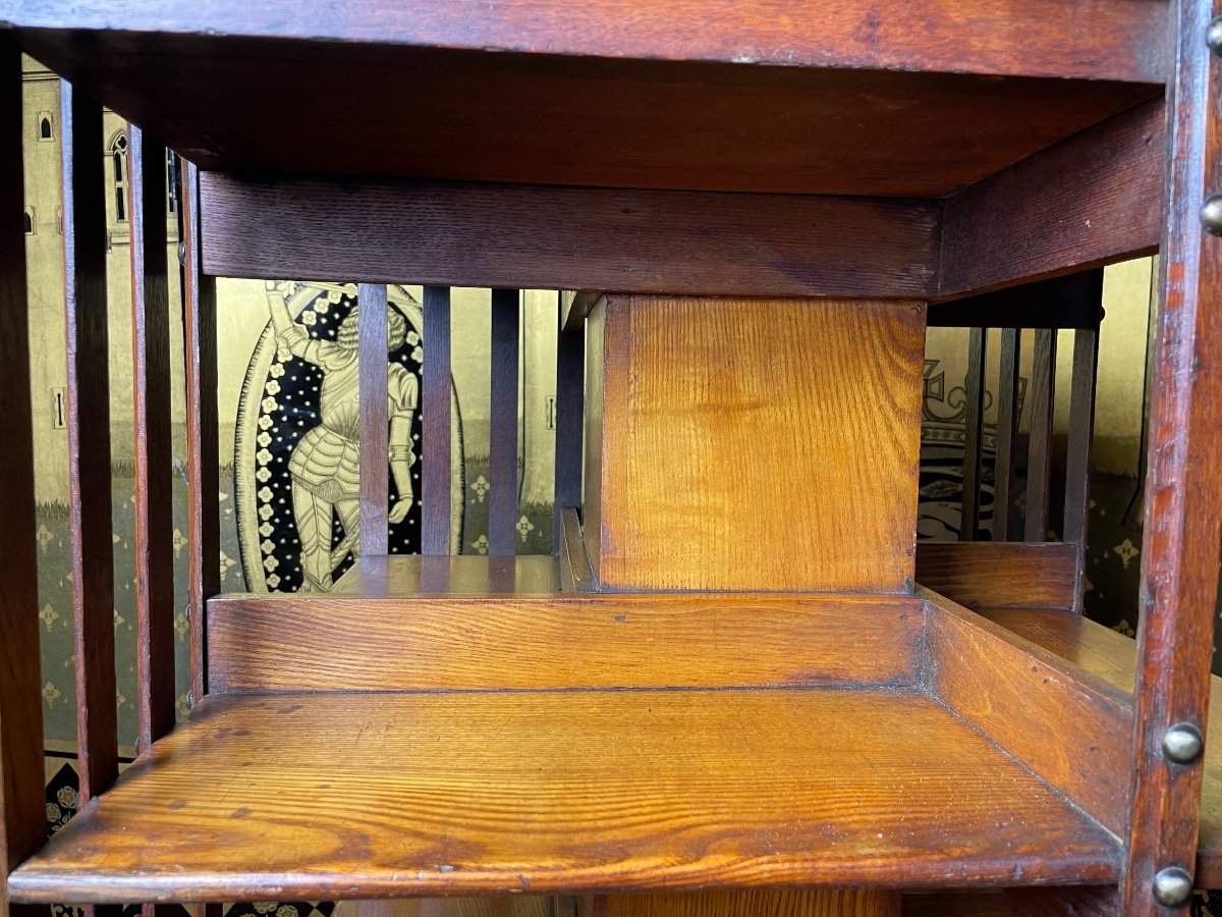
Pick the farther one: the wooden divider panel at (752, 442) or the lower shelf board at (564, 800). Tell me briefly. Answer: The wooden divider panel is more distant.
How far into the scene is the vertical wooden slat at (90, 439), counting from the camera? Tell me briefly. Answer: I'd say 39.7 cm.
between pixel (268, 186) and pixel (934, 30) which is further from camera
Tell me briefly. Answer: Farther: pixel (268, 186)
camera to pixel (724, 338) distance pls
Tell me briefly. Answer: Looks like 51.3 cm.
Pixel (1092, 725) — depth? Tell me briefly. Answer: Depth: 37.4 cm.
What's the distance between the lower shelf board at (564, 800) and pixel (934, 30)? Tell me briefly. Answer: Around 27.1 cm.
